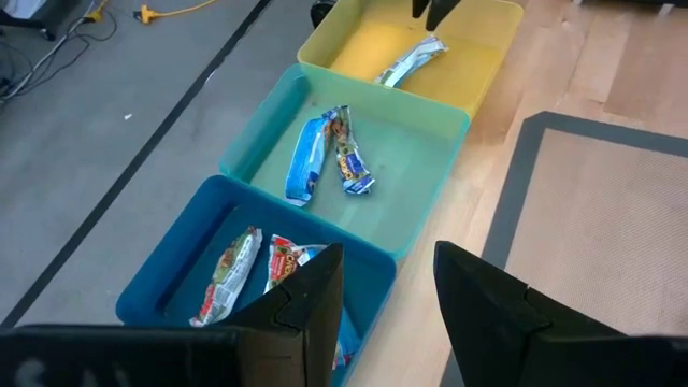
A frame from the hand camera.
| deeper object, point column 612, row 299 vs the teal bin near column 431, row 161 | the teal bin near column 431, row 161 |
| the blue bin near column 171, row 268 distance to camera | 413 mm |
| further back: point column 198, row 120 or the yellow bin near column 489, row 59 | point column 198, row 120 |
| camera range to point column 638, row 25 | 476 mm |
| Euclidean the teal bin near column 431, row 161–the yellow bin near column 489, row 59 | 186 mm |
| range to point column 302, row 194 | 438 mm |
| depth at point column 325, row 306 | 74 mm |
